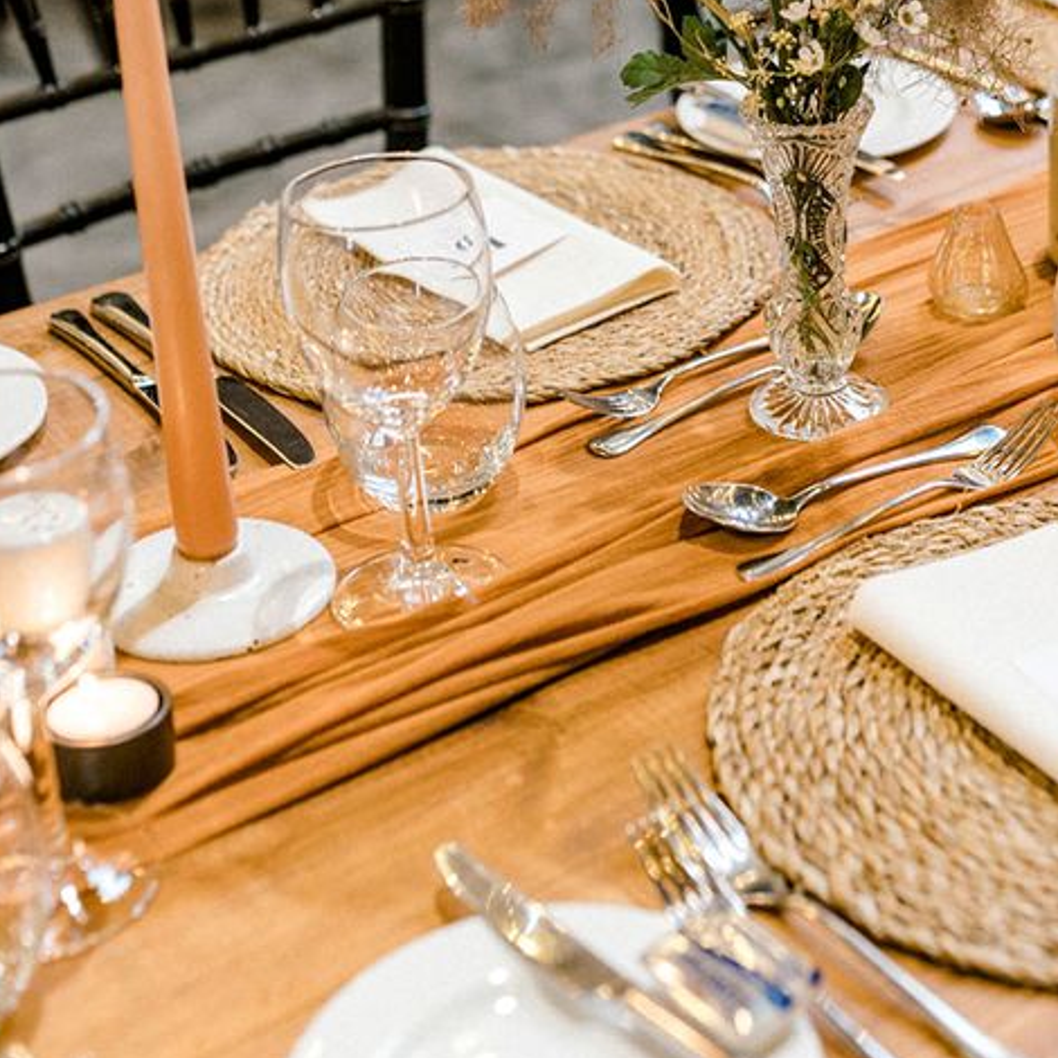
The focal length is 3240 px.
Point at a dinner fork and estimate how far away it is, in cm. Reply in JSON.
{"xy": [770, 890], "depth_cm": 117.9}
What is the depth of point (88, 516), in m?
1.152
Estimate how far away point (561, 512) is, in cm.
141.8
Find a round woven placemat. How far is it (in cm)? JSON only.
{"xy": [1034, 843], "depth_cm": 119.7}
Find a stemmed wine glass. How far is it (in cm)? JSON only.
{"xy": [392, 343], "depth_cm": 133.4}
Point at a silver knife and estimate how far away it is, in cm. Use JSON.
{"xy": [653, 1018], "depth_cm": 112.0}
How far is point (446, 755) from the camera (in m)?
1.273
